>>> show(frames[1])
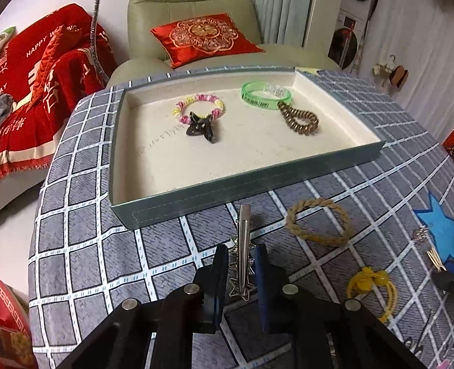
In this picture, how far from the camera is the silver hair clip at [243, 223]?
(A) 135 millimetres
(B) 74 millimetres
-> A
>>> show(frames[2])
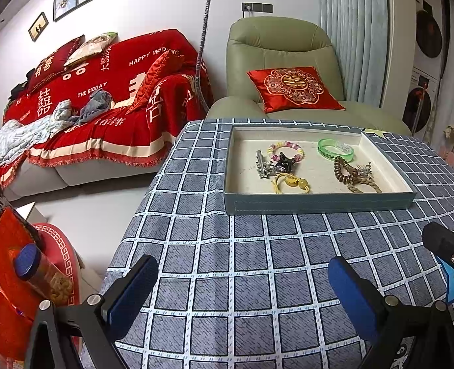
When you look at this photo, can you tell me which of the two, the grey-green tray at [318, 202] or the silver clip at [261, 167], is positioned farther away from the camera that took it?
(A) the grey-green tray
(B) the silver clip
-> B
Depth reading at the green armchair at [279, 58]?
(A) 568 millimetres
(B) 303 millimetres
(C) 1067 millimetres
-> C
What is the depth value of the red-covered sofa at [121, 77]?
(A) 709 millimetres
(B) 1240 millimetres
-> B
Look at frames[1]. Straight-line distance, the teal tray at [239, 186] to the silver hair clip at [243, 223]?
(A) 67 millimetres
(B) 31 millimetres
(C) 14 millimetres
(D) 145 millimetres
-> B
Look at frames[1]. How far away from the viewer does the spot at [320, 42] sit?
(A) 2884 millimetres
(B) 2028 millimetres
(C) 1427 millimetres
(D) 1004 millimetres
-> D
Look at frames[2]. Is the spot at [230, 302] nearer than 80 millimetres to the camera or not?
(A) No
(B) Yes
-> A
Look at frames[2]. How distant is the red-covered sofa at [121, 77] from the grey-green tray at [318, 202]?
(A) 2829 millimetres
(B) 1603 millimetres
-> B
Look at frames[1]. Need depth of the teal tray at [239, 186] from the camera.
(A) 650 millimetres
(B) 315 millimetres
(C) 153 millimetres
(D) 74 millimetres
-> C
